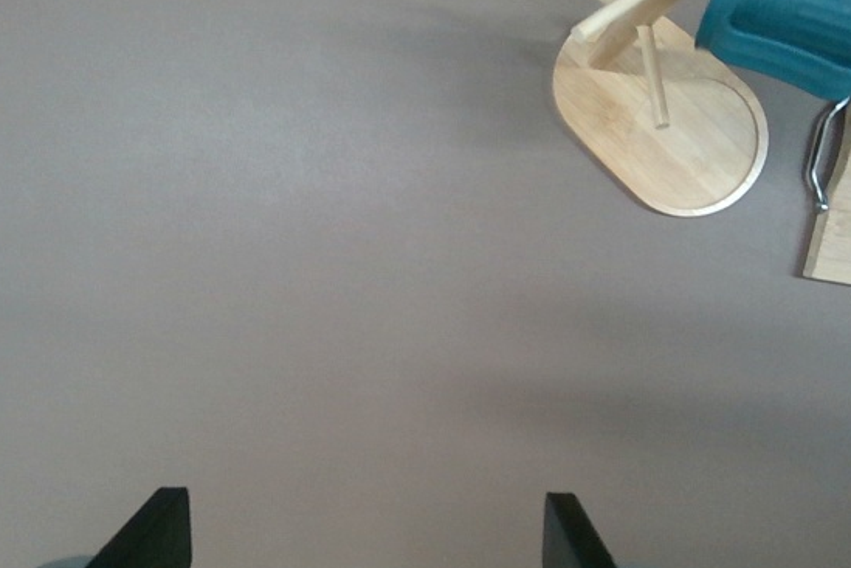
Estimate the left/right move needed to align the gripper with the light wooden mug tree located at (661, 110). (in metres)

Approximately 0.186 metres right.

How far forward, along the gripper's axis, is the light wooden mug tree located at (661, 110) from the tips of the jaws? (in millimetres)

Roughly 265 millimetres.

